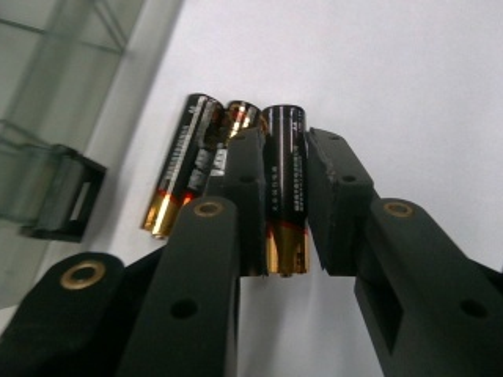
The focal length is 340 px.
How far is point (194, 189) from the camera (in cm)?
11.0
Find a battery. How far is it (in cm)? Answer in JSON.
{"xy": [186, 168], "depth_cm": 11.0}
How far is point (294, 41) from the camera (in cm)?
13.6
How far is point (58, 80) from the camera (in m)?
0.091
